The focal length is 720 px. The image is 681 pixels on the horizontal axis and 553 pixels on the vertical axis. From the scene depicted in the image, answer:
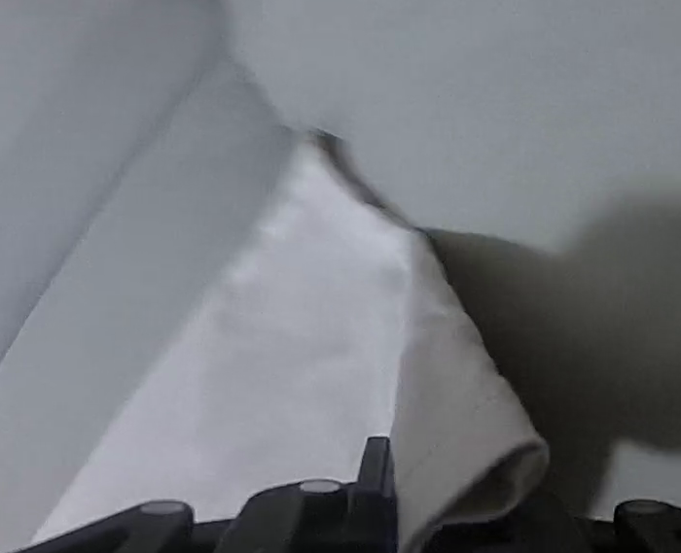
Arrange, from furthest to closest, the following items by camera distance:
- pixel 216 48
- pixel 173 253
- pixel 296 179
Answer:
pixel 216 48 → pixel 173 253 → pixel 296 179

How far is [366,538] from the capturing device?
0.092 meters

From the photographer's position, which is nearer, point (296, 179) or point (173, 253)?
point (296, 179)

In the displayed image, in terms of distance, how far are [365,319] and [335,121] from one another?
0.108m

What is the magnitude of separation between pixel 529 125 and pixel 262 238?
0.573 ft

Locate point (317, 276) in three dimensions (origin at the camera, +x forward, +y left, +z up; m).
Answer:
(0.295, 0.009, 0.000)

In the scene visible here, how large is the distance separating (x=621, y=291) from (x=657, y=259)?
0.042ft

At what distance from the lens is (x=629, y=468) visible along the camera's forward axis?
0.158 metres

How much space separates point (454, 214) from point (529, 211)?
0.034 m

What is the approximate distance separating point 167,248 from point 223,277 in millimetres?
102

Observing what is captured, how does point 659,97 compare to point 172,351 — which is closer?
point 659,97

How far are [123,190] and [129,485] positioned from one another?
0.969 feet

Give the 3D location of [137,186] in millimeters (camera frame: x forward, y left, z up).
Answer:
(557, 162, 72)

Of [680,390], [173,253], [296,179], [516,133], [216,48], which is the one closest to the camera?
[680,390]

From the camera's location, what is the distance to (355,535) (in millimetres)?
93

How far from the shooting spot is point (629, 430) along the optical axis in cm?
16.0

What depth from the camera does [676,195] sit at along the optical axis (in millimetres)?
161

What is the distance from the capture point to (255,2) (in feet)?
1.495

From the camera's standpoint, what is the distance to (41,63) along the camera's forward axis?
570 mm

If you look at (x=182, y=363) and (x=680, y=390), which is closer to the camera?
(x=680, y=390)

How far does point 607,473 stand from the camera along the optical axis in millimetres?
163

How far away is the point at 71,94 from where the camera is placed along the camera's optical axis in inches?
22.83

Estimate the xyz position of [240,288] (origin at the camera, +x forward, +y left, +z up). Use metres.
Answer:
(0.347, 0.048, -0.006)
